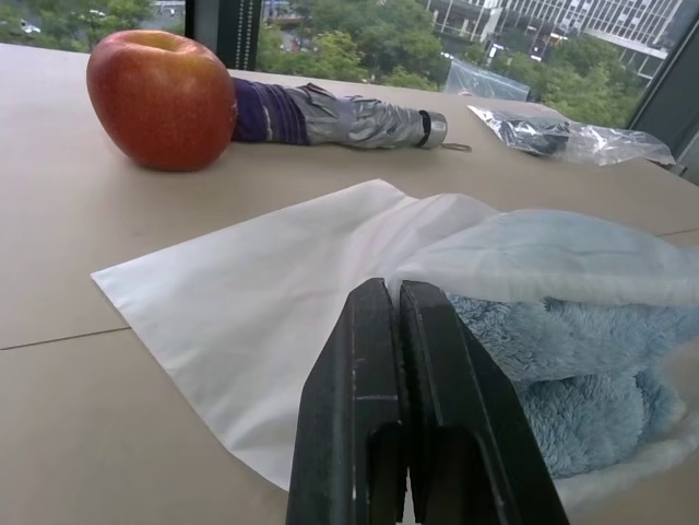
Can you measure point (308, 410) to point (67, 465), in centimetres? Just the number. 11.3
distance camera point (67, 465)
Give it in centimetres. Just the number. 13.1
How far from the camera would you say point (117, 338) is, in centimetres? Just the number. 17.4
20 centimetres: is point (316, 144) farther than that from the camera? Yes
